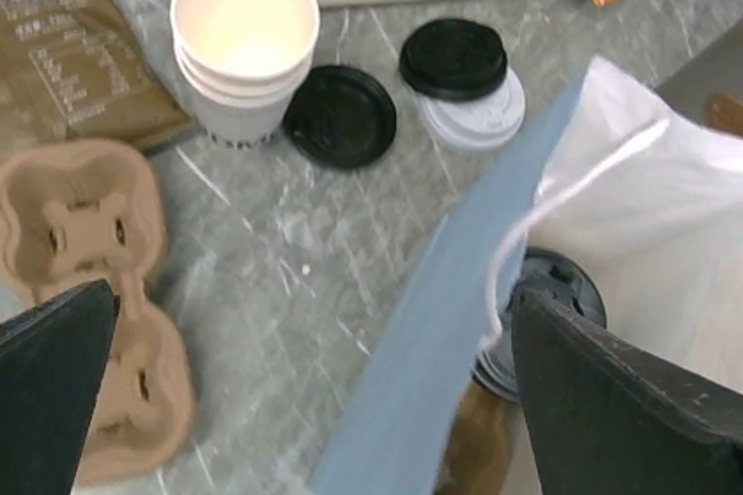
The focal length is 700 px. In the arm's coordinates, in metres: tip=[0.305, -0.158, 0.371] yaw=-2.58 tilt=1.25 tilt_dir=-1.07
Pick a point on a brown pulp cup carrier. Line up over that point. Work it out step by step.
Brown pulp cup carrier: at (75, 209)
Spot straight below the gripper: (247, 426)
Error right in the image ≈ -0.127 m
Error up in the image ≈ 0.139 m
Image right, in the arm's axes = (cos(yaw), sin(yaw)) = (cos(-2.58), sin(-2.58)) = (-0.846, -0.533)
Image up, in the arm's axes = (-sin(yaw), cos(yaw)) = (0.533, -0.846)
Move = error right × image right + error up × image up = -0.127 × (-0.846, -0.533) + 0.139 × (0.533, -0.846) = (0.182, -0.050) m
Goal = tip + move = (0.305, -0.158) + (0.182, -0.050) = (0.487, -0.208) m
Length of the move = √(0.182² + (-0.050)²) = 0.189 m
Lined up before moving (within 0.02 m)? 0.189 ≥ 0.02, so no
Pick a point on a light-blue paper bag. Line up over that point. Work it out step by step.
Light-blue paper bag: at (683, 218)
Spot straight below the gripper: (247, 426)
Error right in the image ≈ 0.207 m
Error up in the image ≈ 0.091 m
Image right, in the arm's axes = (cos(yaw), sin(yaw)) = (cos(-2.58), sin(-2.58)) = (-0.846, -0.533)
Image up, in the arm's axes = (-sin(yaw), cos(yaw)) = (0.533, -0.846)
Move = error right × image right + error up × image up = 0.207 × (-0.846, -0.533) + 0.091 × (0.533, -0.846) = (-0.127, -0.187) m
Goal = tip + move = (0.305, -0.158) + (-0.127, -0.187) = (0.178, -0.345) m
Length of the move = √((-0.127)² + (-0.187)²) = 0.226 m
Lined up before moving (within 0.02 m)? 0.226 ≥ 0.02, so no
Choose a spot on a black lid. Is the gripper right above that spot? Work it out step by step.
Black lid: at (342, 112)
Spot straight below the gripper: (247, 426)
Error right in the image ≈ 0.062 m
Error up in the image ≈ 0.242 m
Image right, in the arm's axes = (cos(yaw), sin(yaw)) = (cos(-2.58), sin(-2.58)) = (-0.846, -0.533)
Image up, in the arm's axes = (-sin(yaw), cos(yaw)) = (0.533, -0.846)
Move = error right × image right + error up × image up = 0.062 × (-0.846, -0.533) + 0.242 × (0.533, -0.846) = (0.077, -0.238) m
Goal = tip + move = (0.305, -0.158) + (0.077, -0.238) = (0.382, -0.396) m
Length of the move = √(0.077² + (-0.238)²) = 0.250 m
Lined up (within 0.02 m)? 0.250 ≥ 0.02, so no
